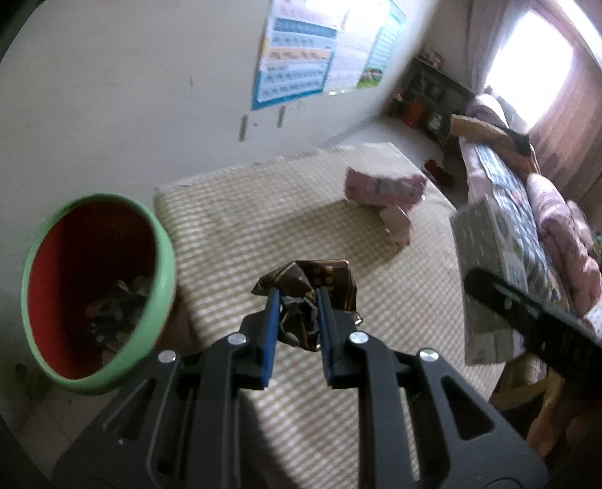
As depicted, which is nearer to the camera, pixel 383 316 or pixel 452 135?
pixel 383 316

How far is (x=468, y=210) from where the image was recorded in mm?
130

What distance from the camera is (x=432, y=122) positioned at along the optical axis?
1.909 metres

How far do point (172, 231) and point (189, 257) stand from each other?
4.2 centimetres

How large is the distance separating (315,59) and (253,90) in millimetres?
289

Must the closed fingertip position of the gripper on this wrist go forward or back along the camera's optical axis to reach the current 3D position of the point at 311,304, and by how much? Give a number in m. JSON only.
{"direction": "back", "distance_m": 0.024}

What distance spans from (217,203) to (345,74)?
37.36 inches

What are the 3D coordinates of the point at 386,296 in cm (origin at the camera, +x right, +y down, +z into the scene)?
(11.0, 7.6, 27.2)

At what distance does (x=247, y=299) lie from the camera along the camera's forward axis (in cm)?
22.9

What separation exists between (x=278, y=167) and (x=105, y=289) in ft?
1.219

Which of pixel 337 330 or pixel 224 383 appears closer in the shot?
pixel 224 383

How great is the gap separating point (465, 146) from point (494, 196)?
0.827 metres

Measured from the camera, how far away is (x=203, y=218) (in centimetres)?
27.4

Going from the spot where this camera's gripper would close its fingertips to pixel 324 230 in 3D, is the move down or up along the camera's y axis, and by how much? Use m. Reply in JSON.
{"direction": "up", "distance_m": 0.043}

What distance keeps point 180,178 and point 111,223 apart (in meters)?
0.314

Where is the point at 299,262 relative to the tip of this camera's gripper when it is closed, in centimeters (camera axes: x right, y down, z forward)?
(0.0, -2.0, 0.4)

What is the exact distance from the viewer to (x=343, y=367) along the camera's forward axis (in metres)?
0.065

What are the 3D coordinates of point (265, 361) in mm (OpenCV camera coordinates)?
(-11, 41, 67)

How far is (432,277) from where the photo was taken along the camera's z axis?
0.309 metres

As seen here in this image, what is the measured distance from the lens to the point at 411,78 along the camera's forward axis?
68.54 inches

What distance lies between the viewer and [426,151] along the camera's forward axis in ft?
5.788

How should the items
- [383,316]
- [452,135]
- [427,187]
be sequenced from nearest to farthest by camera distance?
[383,316] → [427,187] → [452,135]

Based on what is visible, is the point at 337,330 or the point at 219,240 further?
the point at 219,240

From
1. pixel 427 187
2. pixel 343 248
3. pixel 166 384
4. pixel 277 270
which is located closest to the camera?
pixel 166 384

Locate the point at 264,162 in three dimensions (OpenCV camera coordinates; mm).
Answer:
(-57, -120, 362)

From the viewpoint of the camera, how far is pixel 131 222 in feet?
0.782

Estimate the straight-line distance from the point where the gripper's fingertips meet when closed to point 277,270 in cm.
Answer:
2.0
